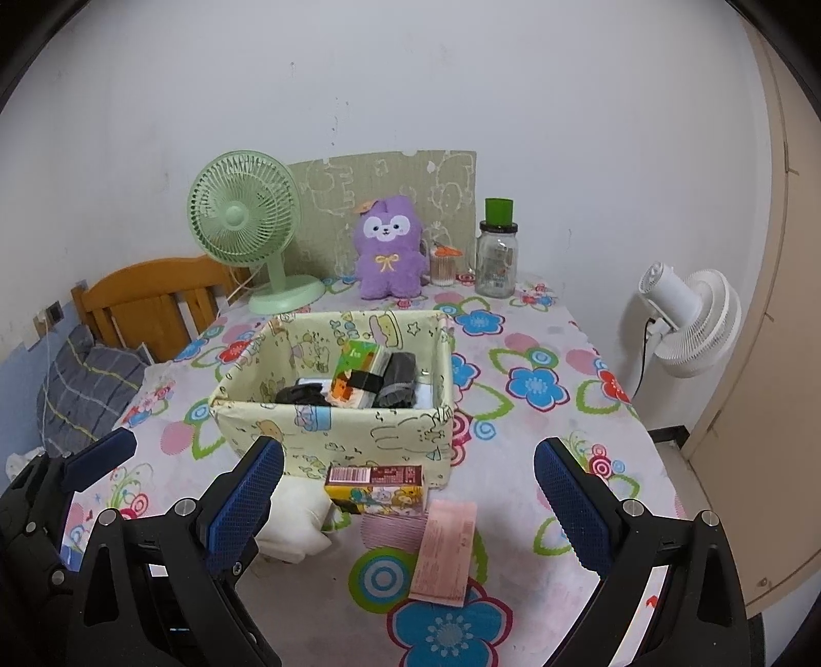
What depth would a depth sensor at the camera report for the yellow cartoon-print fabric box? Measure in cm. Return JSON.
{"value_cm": 35.5}

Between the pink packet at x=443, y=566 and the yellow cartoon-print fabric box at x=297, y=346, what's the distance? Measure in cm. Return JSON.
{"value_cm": 27.8}

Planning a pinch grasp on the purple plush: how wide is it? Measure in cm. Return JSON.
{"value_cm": 12.3}

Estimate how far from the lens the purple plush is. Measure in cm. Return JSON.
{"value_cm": 56.9}

